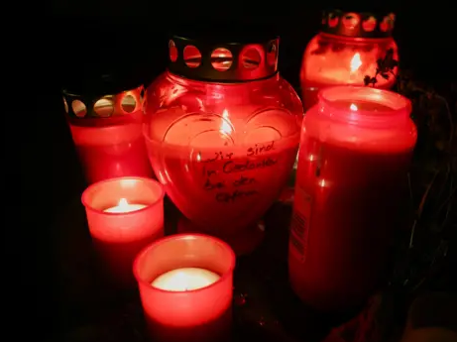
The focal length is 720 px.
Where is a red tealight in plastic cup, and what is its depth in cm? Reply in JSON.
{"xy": [123, 221], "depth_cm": 48.7}
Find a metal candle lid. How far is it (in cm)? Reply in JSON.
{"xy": [223, 56], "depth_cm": 47.1}
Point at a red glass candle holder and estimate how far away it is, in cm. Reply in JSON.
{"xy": [348, 193], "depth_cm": 45.2}
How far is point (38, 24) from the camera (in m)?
0.626
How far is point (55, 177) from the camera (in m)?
0.673
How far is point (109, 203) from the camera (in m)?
0.535
